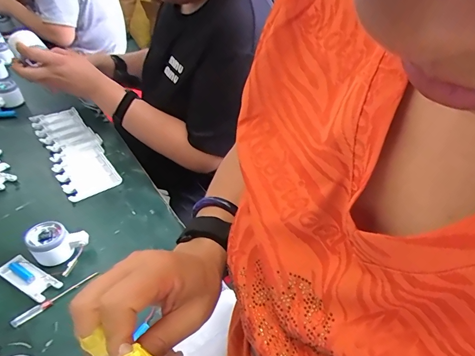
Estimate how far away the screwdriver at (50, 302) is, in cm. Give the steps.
Edges: (11, 325), (98, 272)
True size parallel to the image plane ≈ 15.8 cm
Size in pixels = √((98 − 11)² + (325 − 272)²) = 102 px
Focal length ≈ 330 px
Distance = focal length × true size ÷ size in pixels = 330 × 15.8 ÷ 102 = 51.1 cm
